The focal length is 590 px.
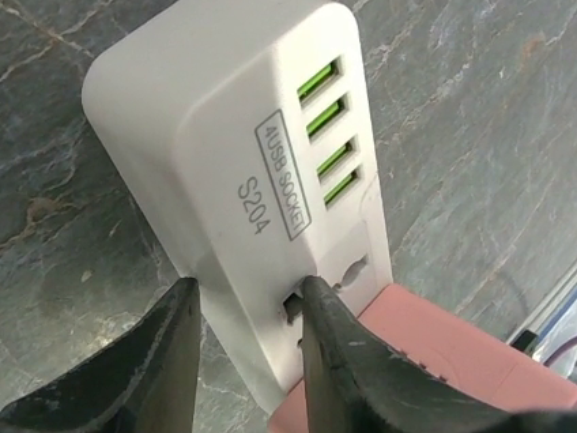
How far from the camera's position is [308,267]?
14.2cm

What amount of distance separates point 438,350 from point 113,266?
89 mm

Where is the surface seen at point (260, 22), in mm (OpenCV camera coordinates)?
(-5, -35, 106)

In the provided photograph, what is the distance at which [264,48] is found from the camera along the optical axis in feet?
0.333

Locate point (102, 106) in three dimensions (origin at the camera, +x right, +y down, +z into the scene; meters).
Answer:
(-0.035, -0.020, 0.108)

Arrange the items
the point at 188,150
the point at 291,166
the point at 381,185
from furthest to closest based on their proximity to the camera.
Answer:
the point at 381,185, the point at 291,166, the point at 188,150

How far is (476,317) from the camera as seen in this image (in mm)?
378

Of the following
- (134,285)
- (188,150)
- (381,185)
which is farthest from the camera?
(381,185)

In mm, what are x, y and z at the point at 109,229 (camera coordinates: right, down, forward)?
(-42, 3, 134)

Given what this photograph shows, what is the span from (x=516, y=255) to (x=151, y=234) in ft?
0.968

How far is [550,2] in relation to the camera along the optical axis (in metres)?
0.251

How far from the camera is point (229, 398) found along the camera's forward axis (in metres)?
0.206

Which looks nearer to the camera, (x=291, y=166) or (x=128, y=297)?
(x=291, y=166)

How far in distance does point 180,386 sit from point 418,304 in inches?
3.68

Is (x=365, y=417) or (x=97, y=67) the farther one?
(x=97, y=67)

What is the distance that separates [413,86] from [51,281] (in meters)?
0.134

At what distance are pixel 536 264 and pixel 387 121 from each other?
0.902ft

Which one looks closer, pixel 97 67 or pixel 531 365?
pixel 97 67

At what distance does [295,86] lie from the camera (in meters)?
0.110

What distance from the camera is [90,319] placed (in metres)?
0.142

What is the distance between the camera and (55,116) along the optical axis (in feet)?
0.367

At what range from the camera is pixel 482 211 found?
0.302 m

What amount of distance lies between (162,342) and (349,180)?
0.064m
